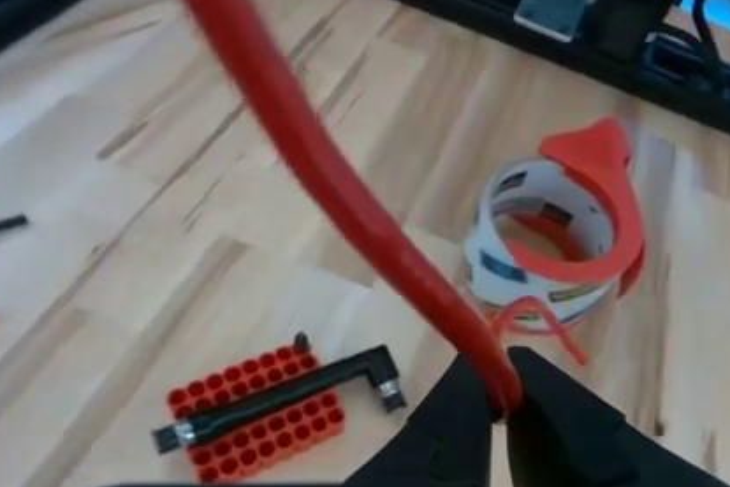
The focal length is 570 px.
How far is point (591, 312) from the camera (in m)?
0.332
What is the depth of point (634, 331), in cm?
33.0
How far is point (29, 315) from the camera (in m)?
0.261
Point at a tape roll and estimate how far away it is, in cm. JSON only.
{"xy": [560, 192], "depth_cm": 33.2}
